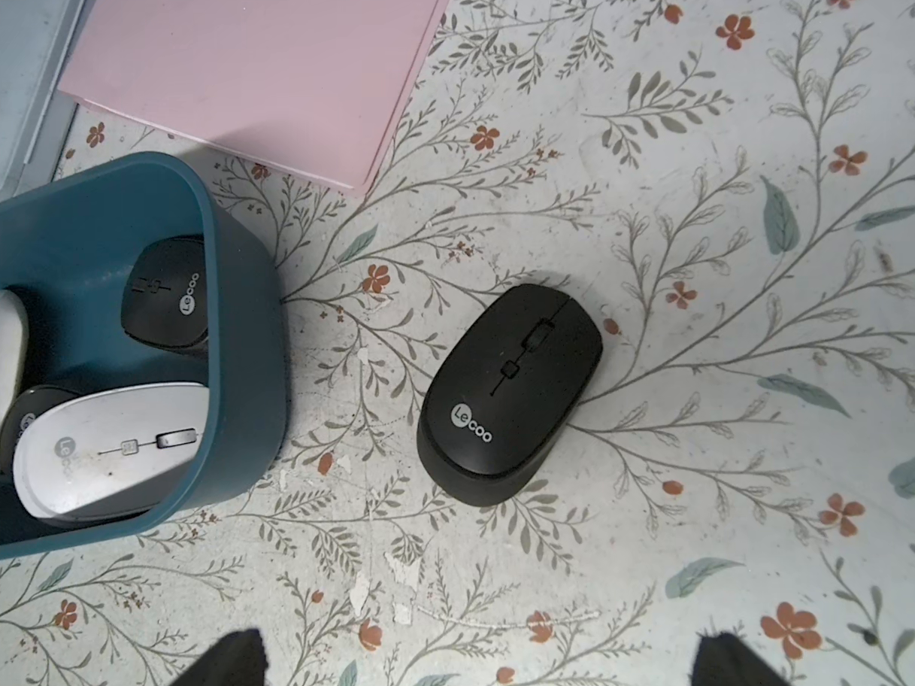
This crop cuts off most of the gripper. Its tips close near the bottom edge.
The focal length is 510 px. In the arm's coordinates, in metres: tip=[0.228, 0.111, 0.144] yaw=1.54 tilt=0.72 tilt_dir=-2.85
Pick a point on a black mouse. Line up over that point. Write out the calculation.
Black mouse: at (513, 377)
Where the gripper would land: (568, 562)
Gap right in the image ≈ -0.018 m
Gap up in the image ≈ 0.072 m
Image right, in the arm's axes = (cos(yaw), sin(yaw)) = (cos(1.54), sin(1.54)) = (0.031, 1.000)
Image up, in the arm's axes = (-sin(yaw), cos(yaw)) = (-1.000, 0.031)
Move = gap right * image right + gap up * image up = -0.018 * (0.031, 1.000) + 0.072 * (-1.000, 0.031) = (-0.073, -0.016) m
Goal = tip + move = (0.228, 0.111) + (-0.073, -0.016) = (0.155, 0.095) m
Length of the move = sqrt((-0.073)^2 + (-0.016)^2) = 0.075 m
Lined up to begin with (within 0.02 m)? 0.075 >= 0.02, so no
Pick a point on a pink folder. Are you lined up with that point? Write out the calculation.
Pink folder: at (252, 43)
Where the gripper would land: (568, 562)
Gap right in the image ≈ -0.185 m
Gap up in the image ≈ 0.277 m
Image right, in the arm's axes = (cos(yaw), sin(yaw)) = (cos(1.54), sin(1.54)) = (0.031, 1.000)
Image up, in the arm's axes = (-sin(yaw), cos(yaw)) = (-1.000, 0.031)
Move = gap right * image right + gap up * image up = -0.185 * (0.031, 1.000) + 0.277 * (-1.000, 0.031) = (-0.283, -0.176) m
Goal = tip + move = (0.228, 0.111) + (-0.283, -0.176) = (-0.055, -0.065) m
Length of the move = sqrt((-0.283)^2 + (-0.176)^2) = 0.333 m
Lined up (within 0.02 m)? 0.333 >= 0.02, so no
